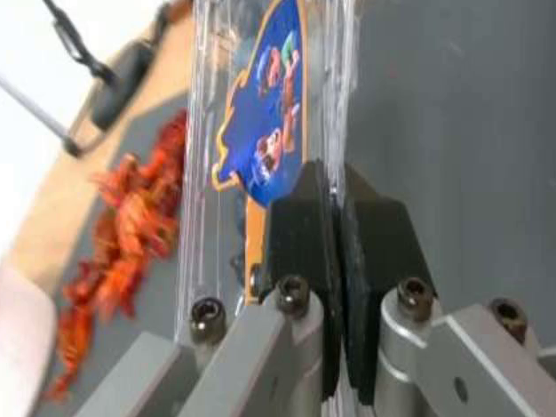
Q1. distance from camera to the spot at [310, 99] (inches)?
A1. The depth is 6.3 in.

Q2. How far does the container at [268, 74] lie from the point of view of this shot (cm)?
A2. Maybe 17.4 cm.

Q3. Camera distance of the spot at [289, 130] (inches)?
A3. Roughly 6.4 in.

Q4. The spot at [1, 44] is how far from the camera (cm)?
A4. It's 106.6 cm away.

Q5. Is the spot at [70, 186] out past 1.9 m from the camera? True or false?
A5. false

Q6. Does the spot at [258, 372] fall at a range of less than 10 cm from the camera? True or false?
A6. true

